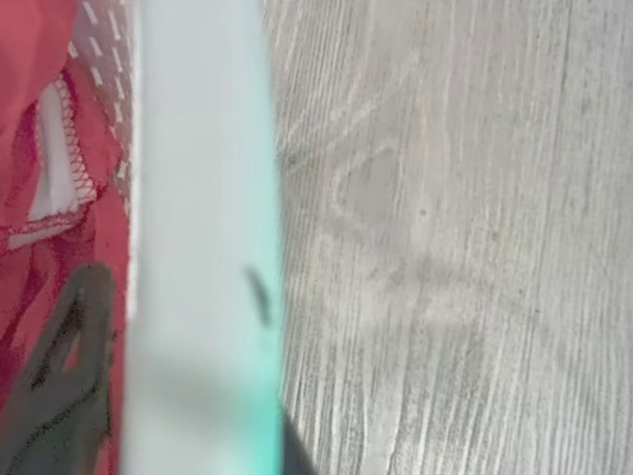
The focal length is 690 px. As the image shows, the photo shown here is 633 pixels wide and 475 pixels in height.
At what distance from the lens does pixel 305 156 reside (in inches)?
12.03

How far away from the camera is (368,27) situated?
0.313m

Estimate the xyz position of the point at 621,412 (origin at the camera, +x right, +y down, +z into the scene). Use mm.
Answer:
(120, 70, 328)

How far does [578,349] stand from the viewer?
32.5cm

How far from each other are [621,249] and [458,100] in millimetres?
90

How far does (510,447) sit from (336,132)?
146 millimetres

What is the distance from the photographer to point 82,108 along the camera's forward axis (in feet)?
0.518

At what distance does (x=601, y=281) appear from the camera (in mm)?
328

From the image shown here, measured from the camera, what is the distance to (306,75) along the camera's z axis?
1.008 feet

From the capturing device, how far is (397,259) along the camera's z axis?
312mm

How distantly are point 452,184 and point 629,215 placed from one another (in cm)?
7.4

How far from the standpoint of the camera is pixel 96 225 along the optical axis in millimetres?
166

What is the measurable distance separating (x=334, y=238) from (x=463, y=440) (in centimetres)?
9.6

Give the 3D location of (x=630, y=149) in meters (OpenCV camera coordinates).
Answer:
(0.130, -0.038, 0.332)

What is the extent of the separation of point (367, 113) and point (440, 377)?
0.114m

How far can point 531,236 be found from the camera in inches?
12.72

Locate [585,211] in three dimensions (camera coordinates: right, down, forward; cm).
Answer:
(10.9, -1.2, 32.7)

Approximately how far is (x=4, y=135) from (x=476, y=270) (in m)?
0.226
